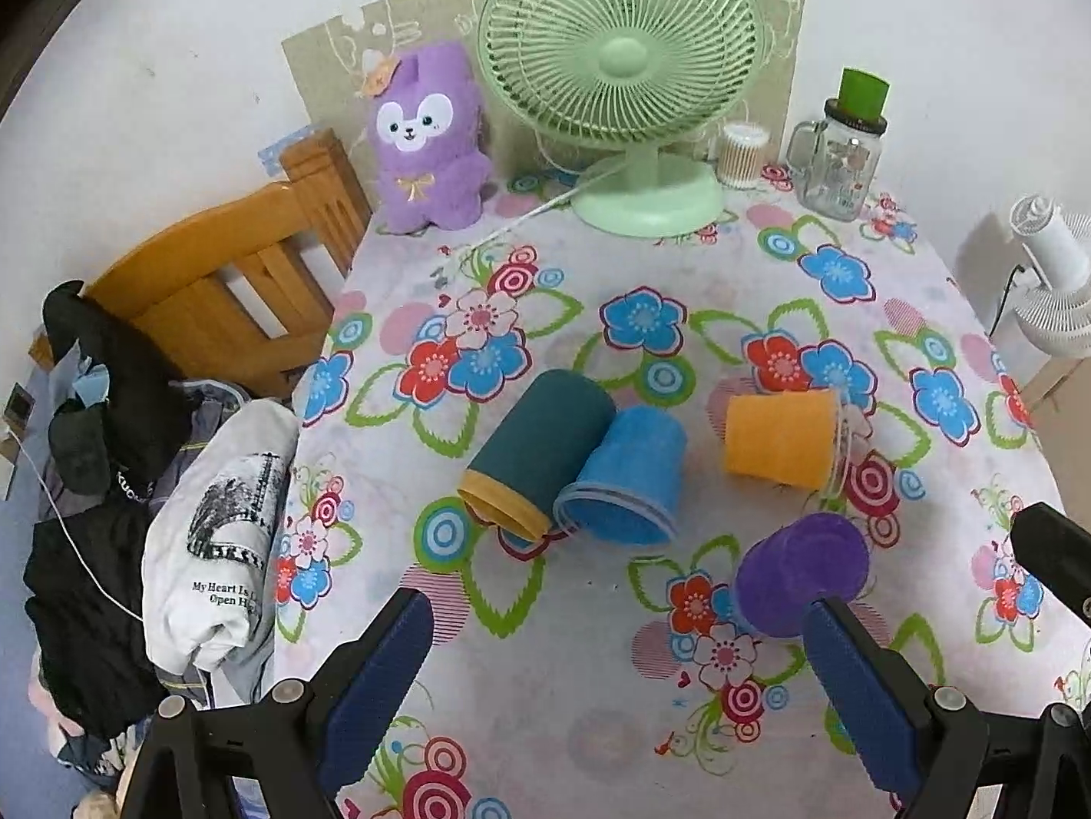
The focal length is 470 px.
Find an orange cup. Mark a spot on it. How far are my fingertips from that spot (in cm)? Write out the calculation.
Where the fingertips would meet: pixel (613, 582), depth ≈ 13.1 cm
Orange cup: pixel (780, 441), depth ≈ 28.5 cm
Ahead = object depth - fingertip depth = 28.5 - 13.1 = 15.4 cm
Right of the fingertips ≈ 10.5 cm
Down from the fingertips ≈ -4.6 cm
Straight-line distance = √(ahead² + right² + down²) = √(15.4² + 10.5² + (-4.6)²) = 19.2 cm
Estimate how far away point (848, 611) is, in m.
0.10
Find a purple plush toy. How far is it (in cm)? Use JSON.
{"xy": [429, 143], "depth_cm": 38.5}
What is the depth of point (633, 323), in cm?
40.1
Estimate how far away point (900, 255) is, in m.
0.45
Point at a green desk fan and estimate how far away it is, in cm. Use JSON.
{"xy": [623, 70], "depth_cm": 25.4}
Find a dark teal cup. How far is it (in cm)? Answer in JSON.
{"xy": [537, 453], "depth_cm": 28.8}
